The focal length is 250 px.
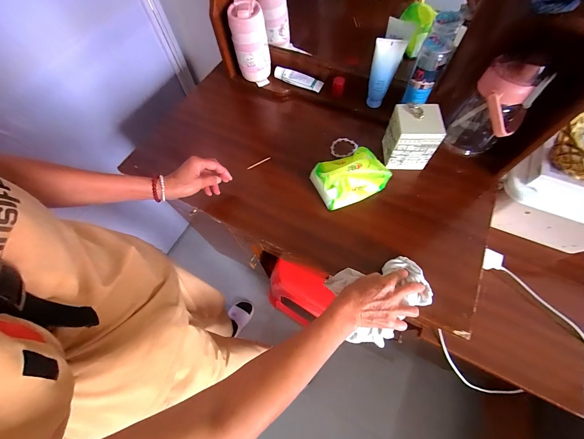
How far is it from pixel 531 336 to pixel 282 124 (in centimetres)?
74.1

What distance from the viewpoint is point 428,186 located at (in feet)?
1.74

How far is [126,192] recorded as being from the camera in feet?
1.31

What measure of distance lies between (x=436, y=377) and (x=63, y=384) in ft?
4.53

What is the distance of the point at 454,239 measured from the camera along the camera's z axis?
0.47 m

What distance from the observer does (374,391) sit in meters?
1.16

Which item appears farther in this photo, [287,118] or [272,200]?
[287,118]

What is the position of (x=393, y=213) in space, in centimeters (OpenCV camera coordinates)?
(21.1, -1.3, 51.0)

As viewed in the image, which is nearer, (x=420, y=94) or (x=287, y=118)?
(x=420, y=94)

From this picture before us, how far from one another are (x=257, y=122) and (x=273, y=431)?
4.147ft

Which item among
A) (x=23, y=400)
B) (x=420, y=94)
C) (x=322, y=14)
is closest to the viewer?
(x=23, y=400)

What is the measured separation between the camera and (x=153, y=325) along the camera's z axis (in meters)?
0.33

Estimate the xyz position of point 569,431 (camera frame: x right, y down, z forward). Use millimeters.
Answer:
(869, 664, 769)

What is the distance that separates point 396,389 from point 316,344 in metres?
1.14

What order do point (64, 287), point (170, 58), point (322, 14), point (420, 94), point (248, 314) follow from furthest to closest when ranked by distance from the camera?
point (248, 314) → point (322, 14) → point (170, 58) → point (420, 94) → point (64, 287)

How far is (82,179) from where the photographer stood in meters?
0.36

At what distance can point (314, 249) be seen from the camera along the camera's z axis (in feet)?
1.59

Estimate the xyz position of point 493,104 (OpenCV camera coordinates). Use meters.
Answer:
(0.345, -0.198, 0.422)

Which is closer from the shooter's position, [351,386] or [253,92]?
[253,92]

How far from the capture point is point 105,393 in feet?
0.92

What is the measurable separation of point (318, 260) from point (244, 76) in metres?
0.52

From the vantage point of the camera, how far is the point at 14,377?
0.499 feet

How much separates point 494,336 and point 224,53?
0.90 m
